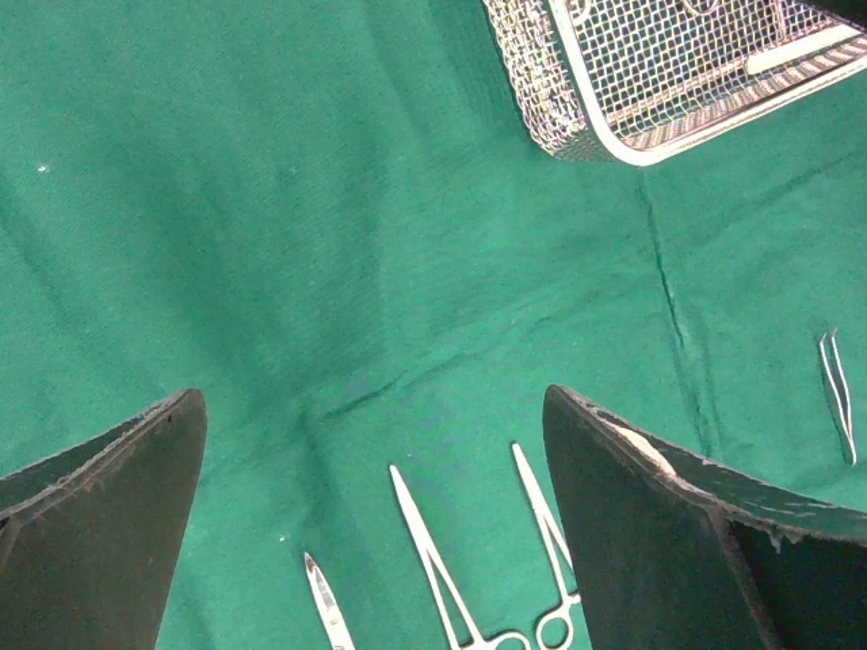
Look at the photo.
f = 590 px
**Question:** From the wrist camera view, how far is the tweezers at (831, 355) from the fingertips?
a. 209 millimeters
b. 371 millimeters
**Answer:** b

